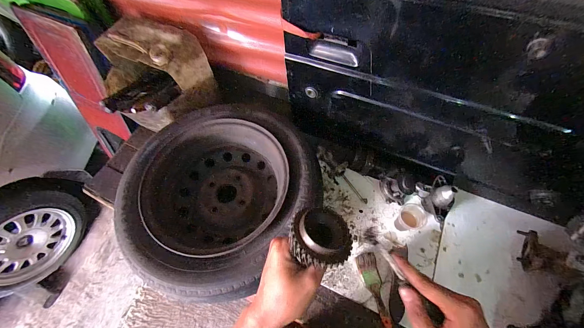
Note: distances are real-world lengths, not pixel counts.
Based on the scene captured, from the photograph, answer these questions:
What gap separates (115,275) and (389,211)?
152.8cm

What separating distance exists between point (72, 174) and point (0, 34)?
1.35 meters

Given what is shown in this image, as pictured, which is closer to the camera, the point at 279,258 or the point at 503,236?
the point at 279,258

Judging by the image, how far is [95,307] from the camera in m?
1.35

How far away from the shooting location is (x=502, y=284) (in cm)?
64.2

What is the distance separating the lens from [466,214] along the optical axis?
73.6 cm

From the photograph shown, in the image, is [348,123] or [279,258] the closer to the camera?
[279,258]

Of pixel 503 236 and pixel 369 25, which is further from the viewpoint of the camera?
pixel 503 236

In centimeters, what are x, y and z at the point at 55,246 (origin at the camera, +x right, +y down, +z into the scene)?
(-130.2, 45.7, 139.3)

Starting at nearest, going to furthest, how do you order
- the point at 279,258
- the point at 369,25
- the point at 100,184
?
the point at 279,258 → the point at 369,25 → the point at 100,184

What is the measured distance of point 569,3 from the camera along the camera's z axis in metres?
0.35

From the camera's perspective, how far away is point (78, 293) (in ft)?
4.54

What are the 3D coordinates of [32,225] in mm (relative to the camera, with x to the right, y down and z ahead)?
(-1299, 308, 1267)

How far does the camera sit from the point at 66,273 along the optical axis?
4.720ft

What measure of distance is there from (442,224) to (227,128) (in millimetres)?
692

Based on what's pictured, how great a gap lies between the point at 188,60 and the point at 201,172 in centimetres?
33.6

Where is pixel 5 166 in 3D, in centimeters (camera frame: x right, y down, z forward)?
(-126.8, 1.1, 112.0)

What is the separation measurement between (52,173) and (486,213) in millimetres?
1907

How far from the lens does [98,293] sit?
4.569 feet

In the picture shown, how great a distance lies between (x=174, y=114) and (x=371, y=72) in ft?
1.95

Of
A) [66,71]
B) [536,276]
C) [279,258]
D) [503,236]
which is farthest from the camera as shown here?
[66,71]

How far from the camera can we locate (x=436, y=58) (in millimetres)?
506

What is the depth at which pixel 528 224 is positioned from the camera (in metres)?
0.67
